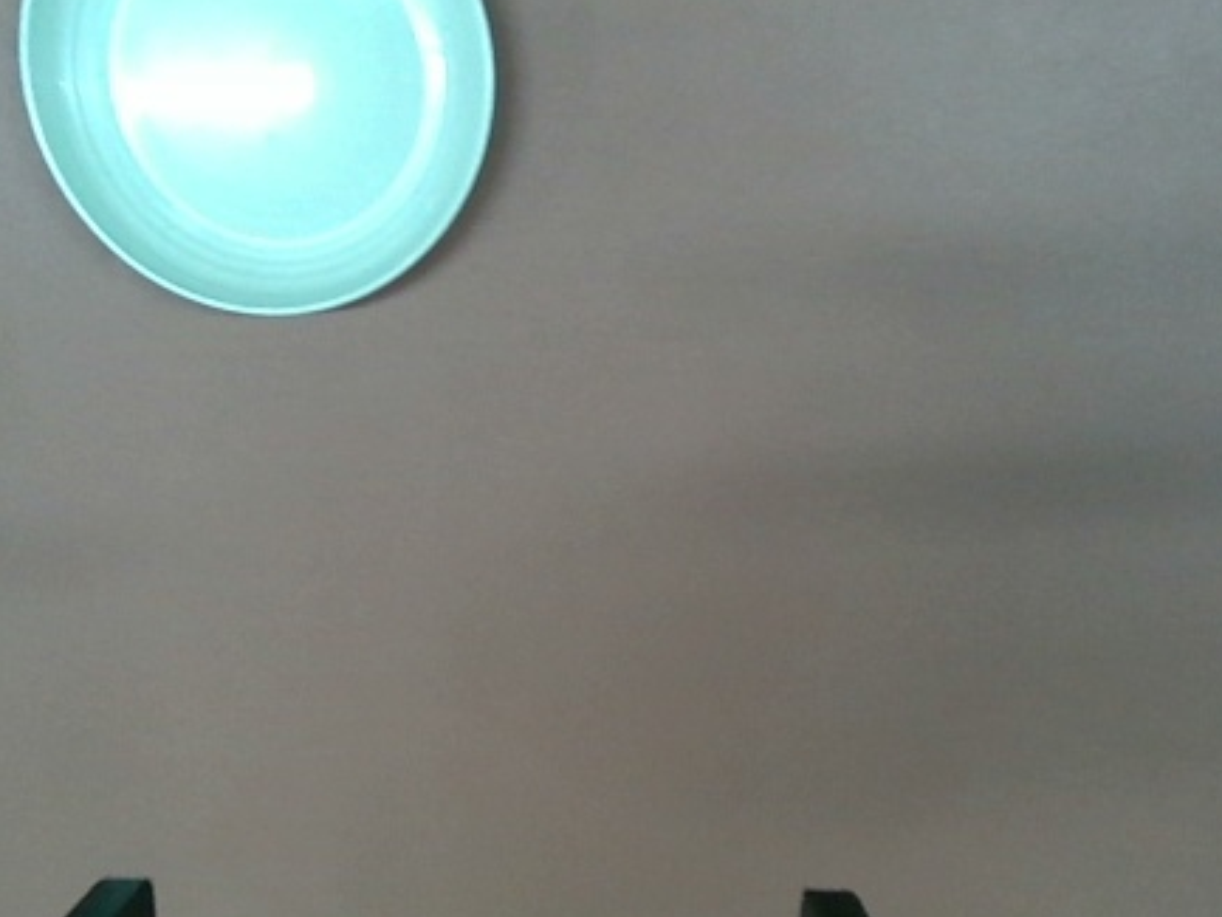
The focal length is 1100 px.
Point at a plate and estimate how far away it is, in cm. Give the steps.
Position in the image: (261, 57)
Edge pixels: (23, 80), (492, 80)
Size in the image = 492 - 23 = 469 px
Real size: about 19.8 cm
Depth = focal length * real size / size in the image = 1100 * 19.8 / 469 = 46.4 cm
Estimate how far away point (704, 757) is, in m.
0.597
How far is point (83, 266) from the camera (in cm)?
50.7
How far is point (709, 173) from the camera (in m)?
0.499
